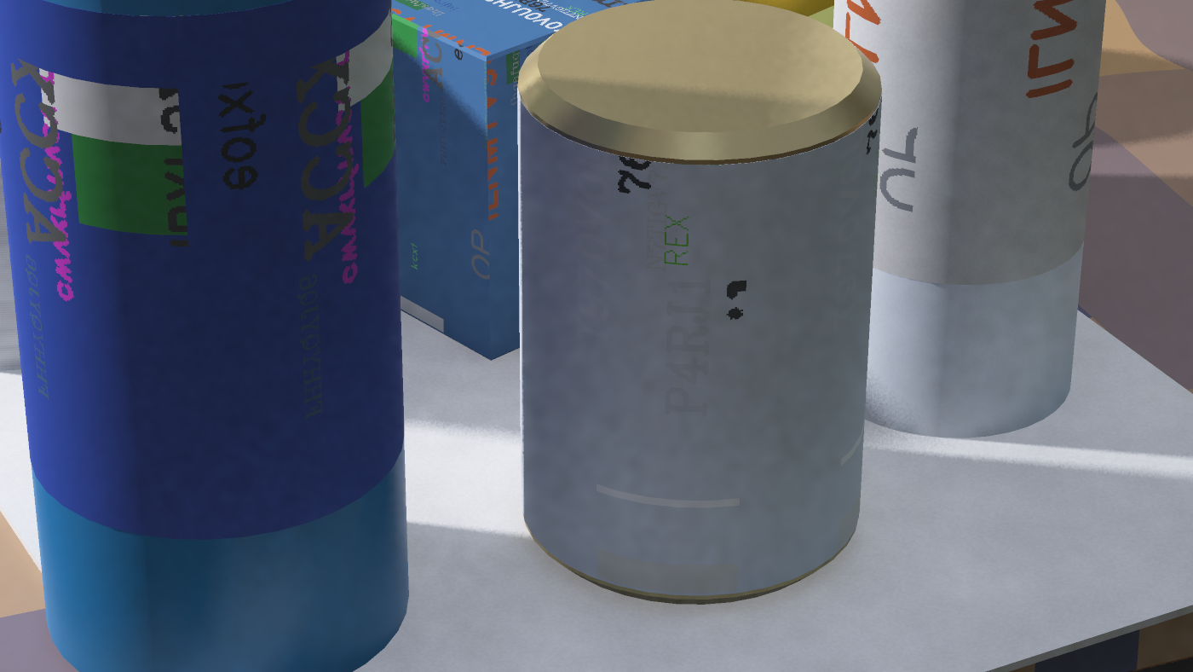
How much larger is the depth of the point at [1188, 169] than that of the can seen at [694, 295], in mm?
227
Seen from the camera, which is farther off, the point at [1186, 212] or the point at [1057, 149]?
point at [1186, 212]
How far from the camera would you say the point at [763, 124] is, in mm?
605
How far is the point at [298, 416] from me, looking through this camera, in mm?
597
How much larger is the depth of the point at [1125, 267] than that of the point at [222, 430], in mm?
201
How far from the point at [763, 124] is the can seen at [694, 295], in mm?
37
